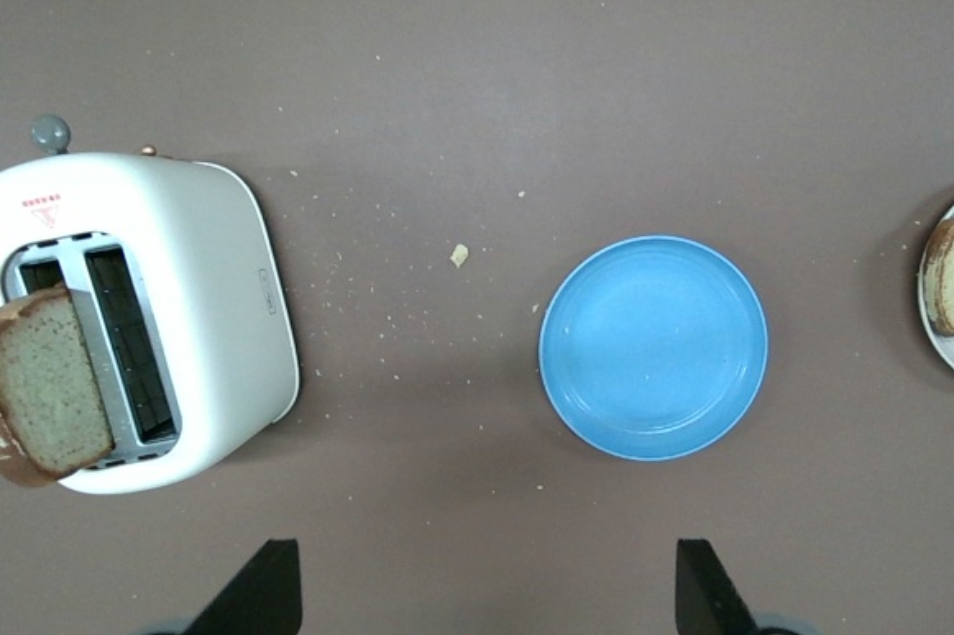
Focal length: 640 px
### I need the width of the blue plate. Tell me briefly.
It measures about 19.9 cm.

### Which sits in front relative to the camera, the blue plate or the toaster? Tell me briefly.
It's the toaster.

